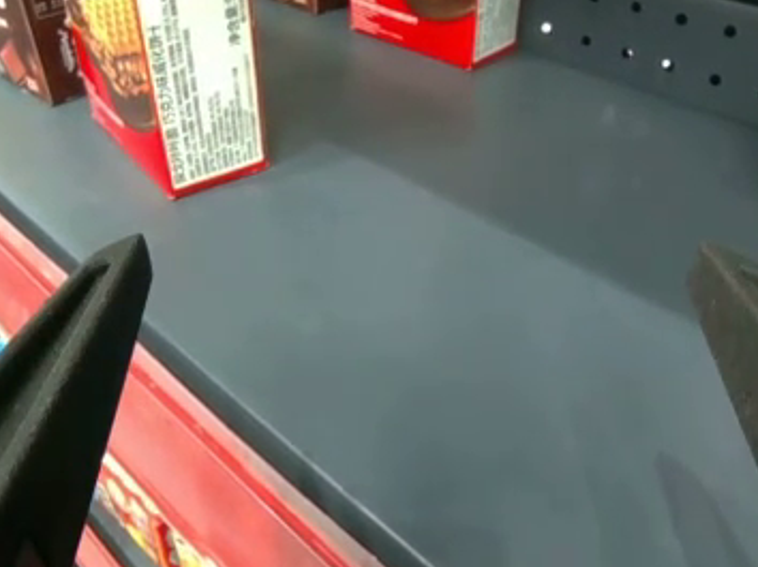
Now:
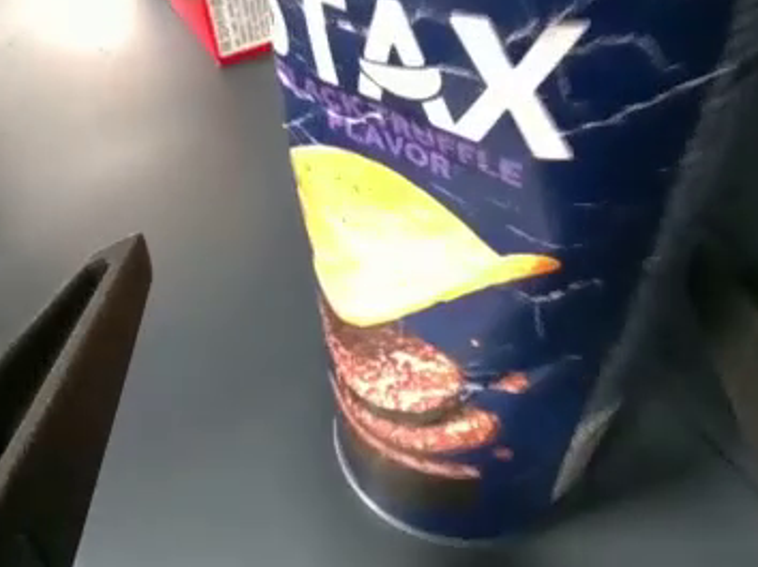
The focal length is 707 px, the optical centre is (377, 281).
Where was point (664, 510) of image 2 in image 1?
out of view
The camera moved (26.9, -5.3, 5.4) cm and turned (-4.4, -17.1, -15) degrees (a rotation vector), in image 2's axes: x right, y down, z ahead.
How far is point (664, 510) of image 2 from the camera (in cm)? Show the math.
In image 1: out of view, so can't triangulate
Estimated depth ≈ 18.4 cm
